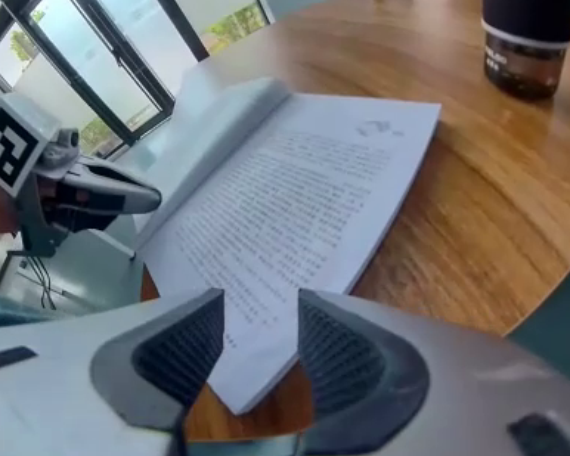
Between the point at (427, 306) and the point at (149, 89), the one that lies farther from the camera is the point at (149, 89).
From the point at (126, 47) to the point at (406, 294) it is 3.329 m.
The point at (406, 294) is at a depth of 0.122 m.
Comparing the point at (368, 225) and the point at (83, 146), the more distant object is the point at (83, 146).
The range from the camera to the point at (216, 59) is 0.580 m.
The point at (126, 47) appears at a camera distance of 1.712 m.
